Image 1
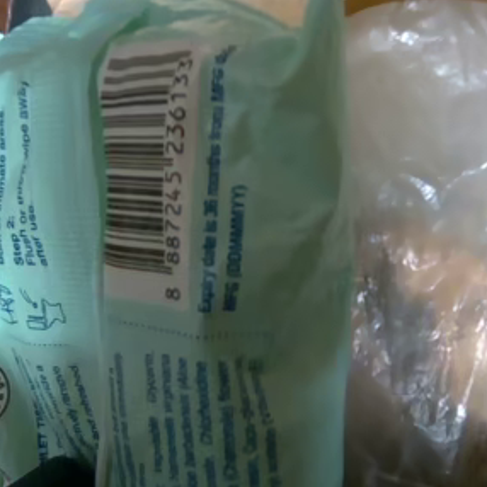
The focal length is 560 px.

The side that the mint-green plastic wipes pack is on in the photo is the left.
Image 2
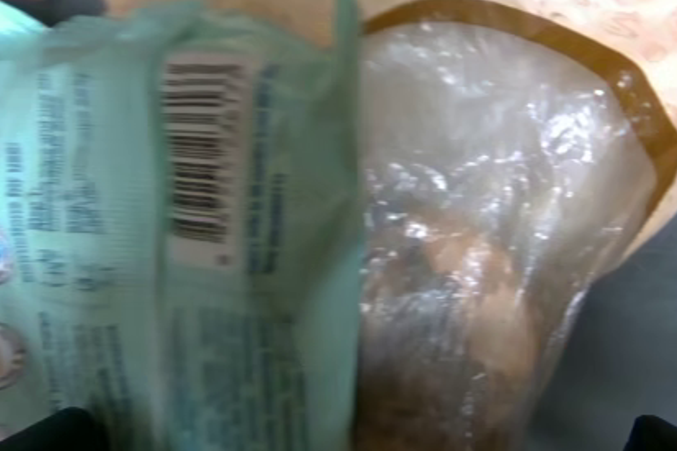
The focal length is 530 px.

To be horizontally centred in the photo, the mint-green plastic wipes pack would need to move right.
